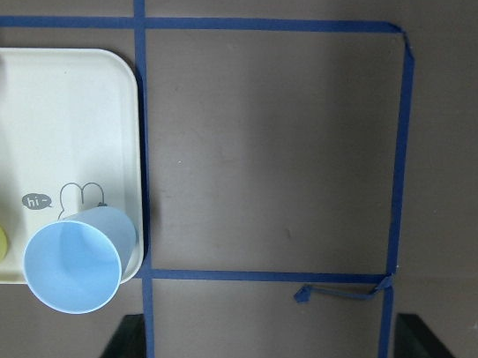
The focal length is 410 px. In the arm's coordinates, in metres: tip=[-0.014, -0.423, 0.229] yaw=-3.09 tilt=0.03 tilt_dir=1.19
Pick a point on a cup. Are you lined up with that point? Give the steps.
Cup: pixel (76, 257)
Where the gripper would land: (259, 202)
Offset right in the image: about -0.170 m
Offset up in the image: about -0.043 m
Image right, in the arm's axes = (cos(yaw), sin(yaw)) = (cos(-3.09), sin(-3.09)) = (-0.999, -0.052)
Image up, in the arm's axes = (-sin(yaw), cos(yaw)) = (0.052, -0.999)
Move = offset right * image right + offset up * image up = -0.170 * (-0.999, -0.052) + (-0.043) * (0.052, -0.999) = (0.168, 0.052) m
Goal = tip + move = (-0.014, -0.423) + (0.168, 0.052) = (0.154, -0.371) m
Length of the move = sqrt(0.168^2 + 0.052^2) = 0.176 m
Lined up (within 0.02 m)? 0.176 >= 0.02, so no
